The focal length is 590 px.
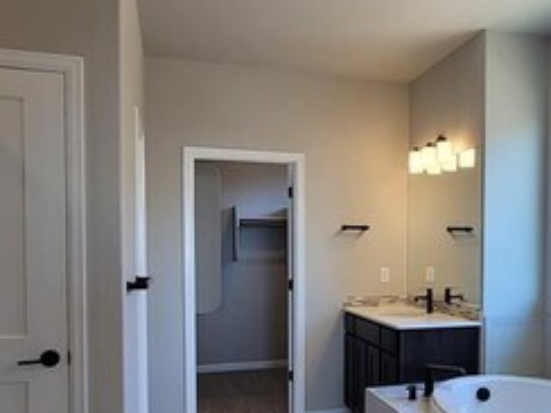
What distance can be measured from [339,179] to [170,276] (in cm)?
147

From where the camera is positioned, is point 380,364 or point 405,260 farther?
point 405,260

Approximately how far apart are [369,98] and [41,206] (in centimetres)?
301

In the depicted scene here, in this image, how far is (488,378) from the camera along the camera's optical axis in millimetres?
3211

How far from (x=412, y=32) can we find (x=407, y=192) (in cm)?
140

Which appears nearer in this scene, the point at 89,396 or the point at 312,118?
the point at 89,396

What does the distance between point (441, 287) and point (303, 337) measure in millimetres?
1146

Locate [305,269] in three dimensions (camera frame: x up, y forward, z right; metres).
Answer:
(-0.50, 4.56, 0.26)

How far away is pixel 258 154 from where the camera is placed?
4593mm

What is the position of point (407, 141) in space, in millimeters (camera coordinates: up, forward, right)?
(530, 4821, 1107)

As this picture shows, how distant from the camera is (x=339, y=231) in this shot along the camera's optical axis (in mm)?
4625

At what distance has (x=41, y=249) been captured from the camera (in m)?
2.41

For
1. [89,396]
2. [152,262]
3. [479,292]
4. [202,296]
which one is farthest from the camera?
[202,296]

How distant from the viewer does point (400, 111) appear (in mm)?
4824

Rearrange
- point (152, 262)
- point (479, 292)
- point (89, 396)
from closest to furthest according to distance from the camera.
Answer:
point (89, 396) → point (479, 292) → point (152, 262)

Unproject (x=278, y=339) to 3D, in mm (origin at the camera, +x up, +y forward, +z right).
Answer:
(-1539, 6700, 65)

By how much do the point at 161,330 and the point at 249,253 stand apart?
2496mm

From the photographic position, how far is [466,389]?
307cm

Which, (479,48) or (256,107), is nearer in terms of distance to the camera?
(479,48)

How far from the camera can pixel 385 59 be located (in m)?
4.34

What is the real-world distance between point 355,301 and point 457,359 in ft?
3.87

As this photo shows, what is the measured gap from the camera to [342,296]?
4607 mm

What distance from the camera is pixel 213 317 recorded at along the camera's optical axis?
662cm
